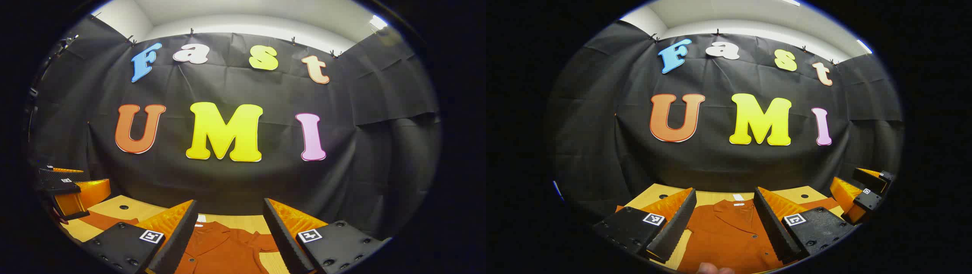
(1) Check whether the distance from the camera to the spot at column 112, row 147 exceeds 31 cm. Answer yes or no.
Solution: Yes
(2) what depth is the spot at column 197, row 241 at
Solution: Its depth is about 39 cm.
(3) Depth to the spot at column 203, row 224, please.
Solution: Looks like 52 cm.
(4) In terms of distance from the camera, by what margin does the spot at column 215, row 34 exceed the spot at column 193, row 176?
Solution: Approximately 15 cm.
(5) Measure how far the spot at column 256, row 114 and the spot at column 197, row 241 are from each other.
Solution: Somewhere around 72 cm.
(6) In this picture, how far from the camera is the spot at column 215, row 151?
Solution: Close to 65 cm.
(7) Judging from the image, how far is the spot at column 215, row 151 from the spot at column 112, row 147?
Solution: Best guess: 61 cm.
